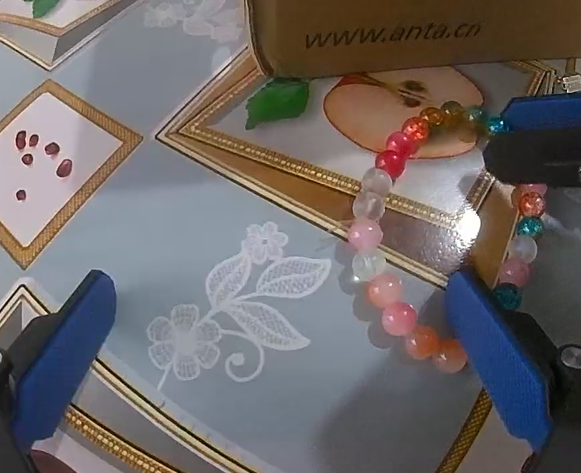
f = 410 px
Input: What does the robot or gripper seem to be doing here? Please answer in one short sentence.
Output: It seems to be handling a string of colorful beads over a patterned table covering.
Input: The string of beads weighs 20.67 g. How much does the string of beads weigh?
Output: 20.67 g
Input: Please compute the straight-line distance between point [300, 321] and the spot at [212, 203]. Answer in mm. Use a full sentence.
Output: A straight line from point [300, 321] to the spot at [212, 203] would be 49 millimetres long.
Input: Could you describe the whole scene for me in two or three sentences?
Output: A string of pink, orange, clear and teal beads hangs among blue-padded gripper fingers above a shiny grayish-blue covering. The covering is printed with white flowers and leaves, gold-edged bands and other decorations. A brown box with a web address printed on it sits at the top.
